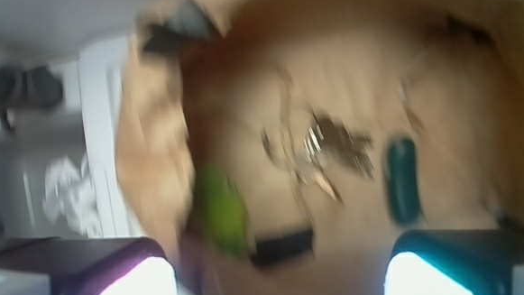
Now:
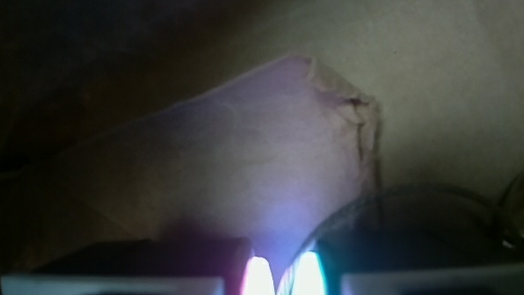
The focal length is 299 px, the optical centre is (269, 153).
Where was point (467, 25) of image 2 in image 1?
[323, 58]
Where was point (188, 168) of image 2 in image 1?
[239, 78]
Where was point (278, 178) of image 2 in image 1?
[266, 87]
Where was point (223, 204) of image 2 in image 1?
[248, 91]
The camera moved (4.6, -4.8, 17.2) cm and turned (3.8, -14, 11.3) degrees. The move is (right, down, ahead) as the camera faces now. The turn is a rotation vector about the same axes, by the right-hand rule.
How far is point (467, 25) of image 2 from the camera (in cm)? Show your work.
Same point in image 1: (323, 58)
Lens distortion: too large to triangulate
Depth ≈ 6.0 cm
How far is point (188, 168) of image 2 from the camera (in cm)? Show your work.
Same point in image 1: (239, 78)
Lens distortion: small
Without the rotation = (239, 78) rotated by (-3.8, 14, -11.3) degrees = (300, 99)
Disparity in x = 300 − 188 = 112 px
Pixels from centre = 300 − 269 = 31 px
Depth = (focal length × move right − pixels from centre × move ahead) ÷ disparity = (299 × 4.6 − 31 × 17.2) ÷ 112 = (1375.4 − 533.2) ÷ 112 = 842.2 ÷ 112 = 7.5 cm
